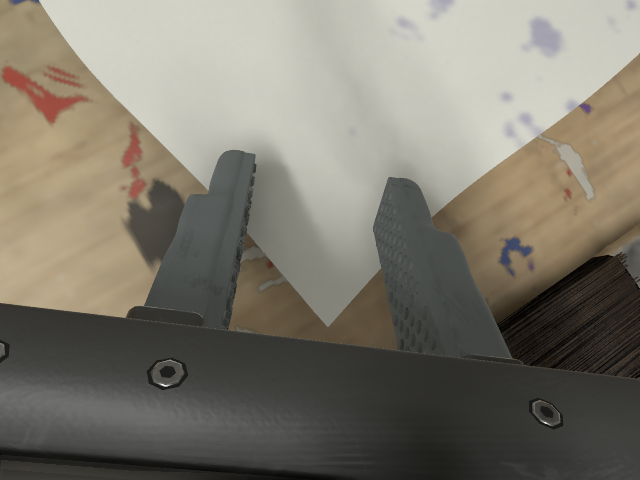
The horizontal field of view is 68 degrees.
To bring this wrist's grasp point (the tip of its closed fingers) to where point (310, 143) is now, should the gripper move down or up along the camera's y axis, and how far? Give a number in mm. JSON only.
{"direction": "up", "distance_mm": 21}

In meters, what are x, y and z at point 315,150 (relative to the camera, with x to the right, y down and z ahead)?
(-0.002, -0.033, 0.177)

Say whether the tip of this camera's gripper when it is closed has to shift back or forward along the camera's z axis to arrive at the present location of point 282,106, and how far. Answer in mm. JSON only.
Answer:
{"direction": "forward", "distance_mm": 26}

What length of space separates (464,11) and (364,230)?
0.343 feet

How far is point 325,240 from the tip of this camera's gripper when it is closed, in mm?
25

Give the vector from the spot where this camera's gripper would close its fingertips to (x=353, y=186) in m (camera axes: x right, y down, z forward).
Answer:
(0.013, -0.005, 0.024)

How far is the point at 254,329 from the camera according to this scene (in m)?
0.162

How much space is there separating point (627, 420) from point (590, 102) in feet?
0.569

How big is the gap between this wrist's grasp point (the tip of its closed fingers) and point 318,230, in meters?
0.022

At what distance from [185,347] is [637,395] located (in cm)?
6.6

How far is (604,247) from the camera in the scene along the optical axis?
19.0cm

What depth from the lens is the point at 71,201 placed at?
0.160m

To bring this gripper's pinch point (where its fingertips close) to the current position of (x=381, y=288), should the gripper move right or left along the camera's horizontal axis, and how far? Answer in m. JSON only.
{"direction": "right", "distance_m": 0.023}

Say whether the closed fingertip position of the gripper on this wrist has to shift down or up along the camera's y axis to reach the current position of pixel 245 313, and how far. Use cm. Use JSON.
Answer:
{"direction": "down", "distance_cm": 4.0}

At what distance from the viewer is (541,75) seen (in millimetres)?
198

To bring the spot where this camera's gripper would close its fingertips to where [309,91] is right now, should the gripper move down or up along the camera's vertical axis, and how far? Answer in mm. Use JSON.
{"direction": "up", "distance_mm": 41}

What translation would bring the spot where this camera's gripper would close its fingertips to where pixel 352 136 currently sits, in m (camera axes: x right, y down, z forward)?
(0.013, -0.024, 0.028)

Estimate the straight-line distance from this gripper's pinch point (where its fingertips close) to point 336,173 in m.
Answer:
0.027

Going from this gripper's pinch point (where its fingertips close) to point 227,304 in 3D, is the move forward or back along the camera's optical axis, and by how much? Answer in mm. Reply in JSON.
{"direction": "back", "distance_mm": 60}

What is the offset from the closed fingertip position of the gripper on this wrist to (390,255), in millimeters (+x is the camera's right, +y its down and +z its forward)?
(21, 20, -19)
